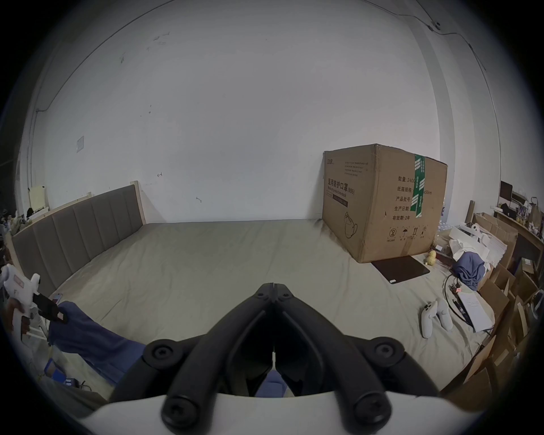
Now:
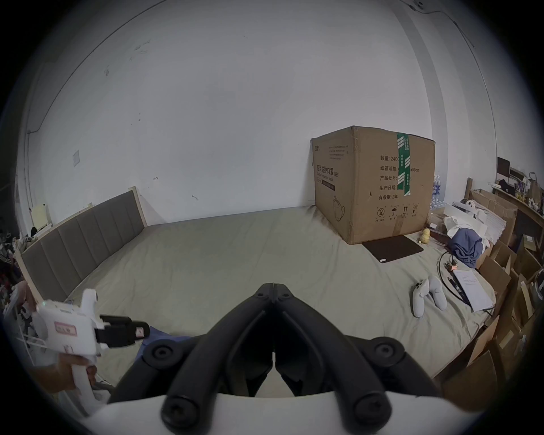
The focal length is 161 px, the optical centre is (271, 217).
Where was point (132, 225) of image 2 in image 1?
[130, 221]
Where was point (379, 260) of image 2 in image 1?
[389, 281]
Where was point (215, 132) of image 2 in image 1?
[228, 133]
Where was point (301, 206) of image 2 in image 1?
[308, 219]
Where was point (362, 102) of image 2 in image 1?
[377, 119]
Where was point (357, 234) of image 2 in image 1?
[368, 252]
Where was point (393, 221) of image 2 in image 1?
[402, 242]
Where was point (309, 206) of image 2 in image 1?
[316, 220]
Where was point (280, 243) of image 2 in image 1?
[289, 256]
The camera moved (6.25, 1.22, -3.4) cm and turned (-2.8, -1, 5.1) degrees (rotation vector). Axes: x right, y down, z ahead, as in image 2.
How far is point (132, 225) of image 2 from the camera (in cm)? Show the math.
Match in image 1: (130, 221)
Lens distortion: too large to triangulate
Depth by eye ≈ 100.0 cm
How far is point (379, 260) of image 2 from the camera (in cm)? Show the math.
Match in image 1: (389, 281)
Lens distortion: too large to triangulate
Depth by eye ≈ 51.3 cm
